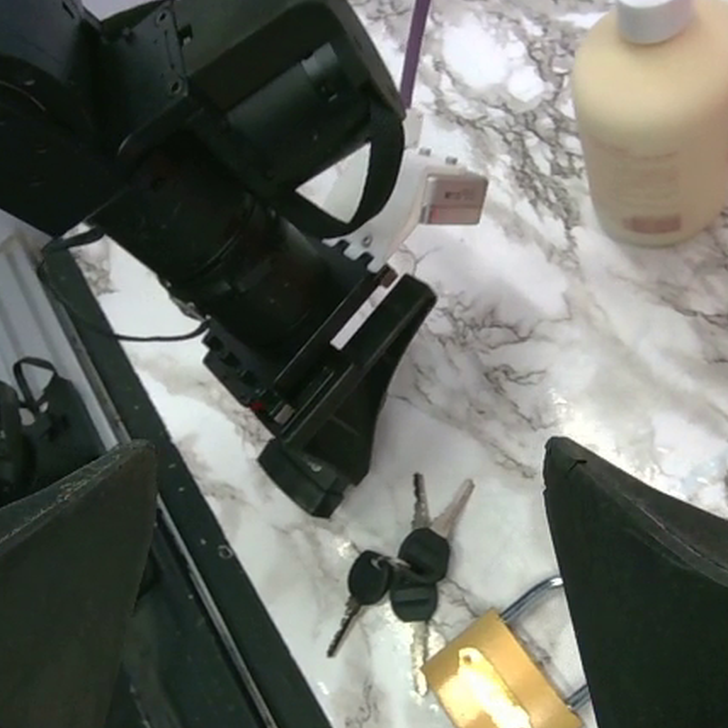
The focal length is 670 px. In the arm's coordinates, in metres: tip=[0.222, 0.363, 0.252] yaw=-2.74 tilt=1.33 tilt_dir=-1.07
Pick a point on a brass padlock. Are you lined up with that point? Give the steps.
Brass padlock: pixel (512, 718)
Going straight down, the gripper lands at: (532, 585)
Error right in the image ~ -0.013 m
Error up in the image ~ -0.061 m
Image right, in the arm's axes = (cos(yaw), sin(yaw)) = (cos(-2.74), sin(-2.74)) = (-0.920, -0.391)
Image up, in the arm's axes = (-sin(yaw), cos(yaw)) = (0.391, -0.920)
Move = error right * image right + error up * image up = -0.013 * (-0.920, -0.391) + (-0.061) * (0.391, -0.920) = (-0.012, 0.061) m
New position = tip + move = (0.222, 0.363) + (-0.012, 0.061) = (0.210, 0.424) m
Distance to move = sqrt((-0.012)**2 + 0.061**2) = 0.062 m
Lined up (within 0.02 m)? 0.062 >= 0.02, so no
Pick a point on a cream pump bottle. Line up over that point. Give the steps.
Cream pump bottle: pixel (660, 84)
Going straight down, the gripper lands at: (532, 585)
Error right in the image ~ 0.099 m
Error up in the image ~ 0.184 m
Image right, in the arm's axes = (cos(yaw), sin(yaw)) = (cos(-2.74), sin(-2.74)) = (-0.920, -0.391)
Image up, in the arm's axes = (-sin(yaw), cos(yaw)) = (0.391, -0.920)
Move = error right * image right + error up * image up = 0.099 * (-0.920, -0.391) + 0.184 * (0.391, -0.920) = (-0.019, -0.208) m
New position = tip + move = (0.222, 0.363) + (-0.019, -0.208) = (0.203, 0.155) m
Distance to move = sqrt((-0.019)**2 + (-0.208)**2) = 0.209 m
Lined up already (within 0.02 m)? 0.209 >= 0.02, so no
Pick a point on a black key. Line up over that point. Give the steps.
Black key: pixel (414, 599)
Going straight down, the gripper lands at: (532, 585)
Error right in the image ~ -0.062 m
Error up in the image ~ -0.004 m
Image right, in the arm's axes = (cos(yaw), sin(yaw)) = (cos(-2.74), sin(-2.74)) = (-0.920, -0.391)
Image up, in the arm's axes = (-sin(yaw), cos(yaw)) = (0.391, -0.920)
Move = error right * image right + error up * image up = -0.062 * (-0.920, -0.391) + (-0.004) * (0.391, -0.920) = (0.055, 0.028) m
New position = tip + move = (0.222, 0.363) + (0.055, 0.028) = (0.277, 0.391) m
Distance to move = sqrt(0.055**2 + 0.028**2) = 0.062 m
Lined up already (within 0.02 m)? 0.062 >= 0.02, so no
